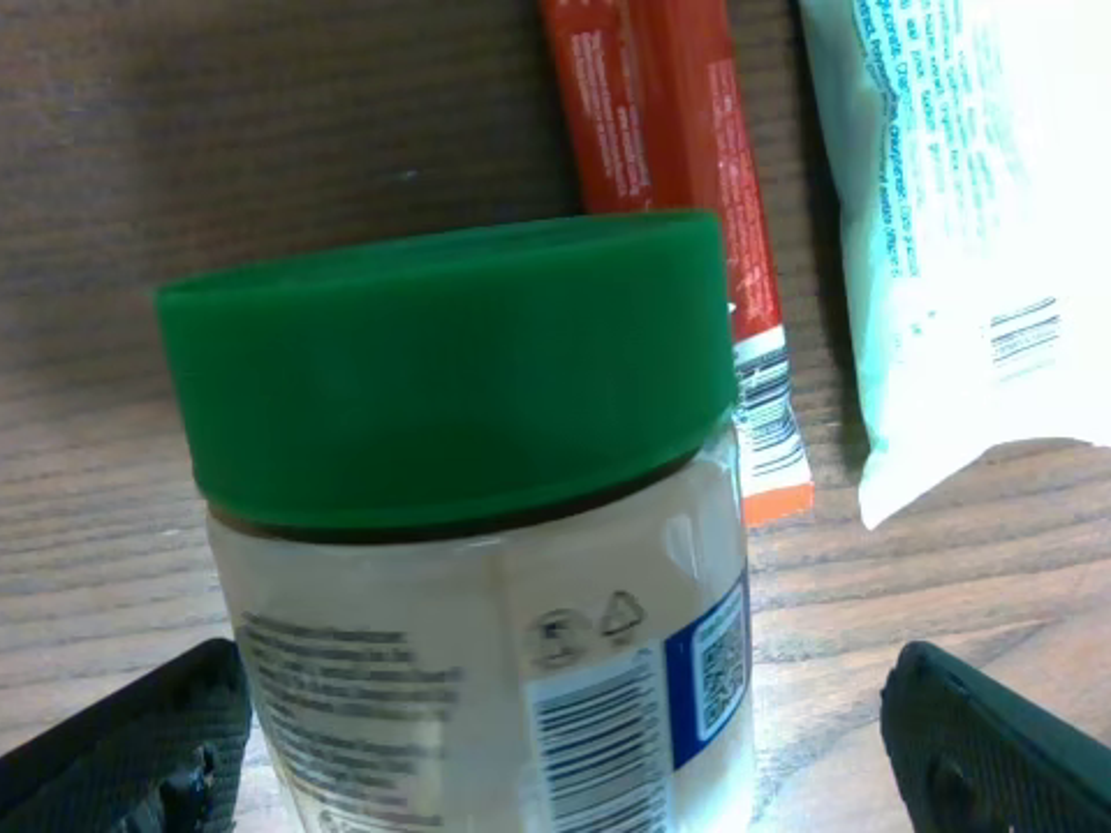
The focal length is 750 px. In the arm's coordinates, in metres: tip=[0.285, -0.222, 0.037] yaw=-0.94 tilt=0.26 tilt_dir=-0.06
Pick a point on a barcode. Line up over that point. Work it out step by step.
Barcode: at (598, 706)
Where the gripper would land: (553, 684)
Gap right in the picture ≈ 0.000 m
Gap up in the picture ≈ 0.012 m (as if seen from straight overhead; perspective puts the point's pixel below the landing spot)
Picture right, in the arm's axes = (cos(yaw), sin(yaw)) = (cos(-0.94), sin(-0.94)) = (0.590, -0.808)
Picture up, in the arm's axes = (-sin(yaw), cos(yaw)) = (0.808, 0.590)
Move = gap right · picture right + gap up · picture up = 0.000 · (0.590, -0.808) + 0.012 · (0.808, 0.590) = (0.010, 0.007) m
New position = tip + move = (0.285, -0.222) + (0.010, 0.007) = (0.295, -0.215) m
Distance to move = √(0.010² + 0.007²) = 0.012 m
Lined up before the move (within 0.02 m)? 0.012 < 0.02, so yes
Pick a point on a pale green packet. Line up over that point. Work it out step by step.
Pale green packet: at (1068, 264)
Where the gripper would land: (553, 684)
Gap right in the picture ≈ 0.082 m
Gap up in the picture ≈ 0.051 m
Picture right, in the arm's axes = (cos(yaw), sin(yaw)) = (cos(-0.94), sin(-0.94)) = (0.590, -0.808)
Picture up, in the arm's axes = (-sin(yaw), cos(yaw)) = (0.808, 0.590)
Move = gap right · picture right + gap up · picture up = 0.082 · (0.590, -0.808) + 0.051 · (0.808, 0.590) = (0.090, -0.036) m
New position = tip + move = (0.285, -0.222) + (0.090, -0.036) = (0.375, -0.258) m
Distance to move = √(0.090² + (-0.036)²) = 0.097 m
Lined up before the move (within 0.02 m)? 0.097 ≥ 0.02, so no
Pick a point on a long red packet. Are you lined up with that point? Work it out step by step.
Long red packet: at (644, 54)
Where the gripper would land: (553, 684)
Gap right in the picture ≈ 0.016 m
Gap up in the picture ≈ 0.079 m
Picture right, in the arm's axes = (cos(yaw), sin(yaw)) = (cos(-0.94), sin(-0.94)) = (0.590, -0.808)
Picture up, in the arm's axes = (-sin(yaw), cos(yaw)) = (0.808, 0.590)
Move = gap right · picture right + gap up · picture up = 0.016 · (0.590, -0.808) + 0.079 · (0.808, 0.590) = (0.073, 0.034) m
New position = tip + move = (0.285, -0.222) + (0.073, 0.034) = (0.358, -0.188) m
Distance to move = √(0.073² + 0.034²) = 0.081 m
Lined up (within 0.02 m)? 0.081 ≥ 0.02, so no
